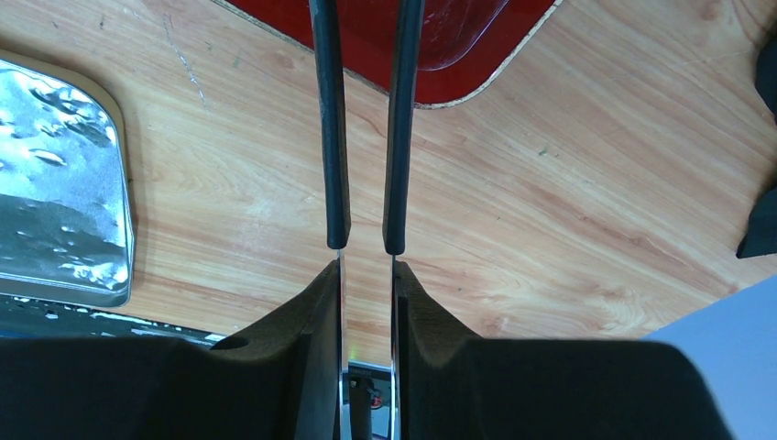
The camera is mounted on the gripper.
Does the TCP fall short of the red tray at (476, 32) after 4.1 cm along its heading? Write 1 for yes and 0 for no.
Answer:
1
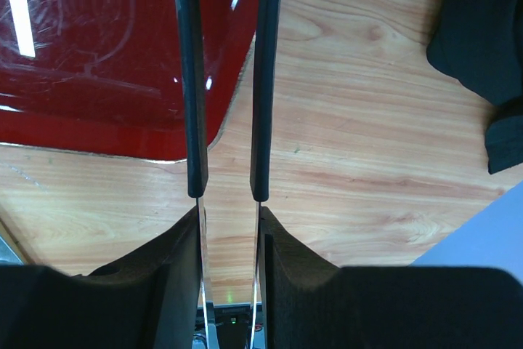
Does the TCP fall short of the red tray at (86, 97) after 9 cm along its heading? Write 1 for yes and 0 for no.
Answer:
0
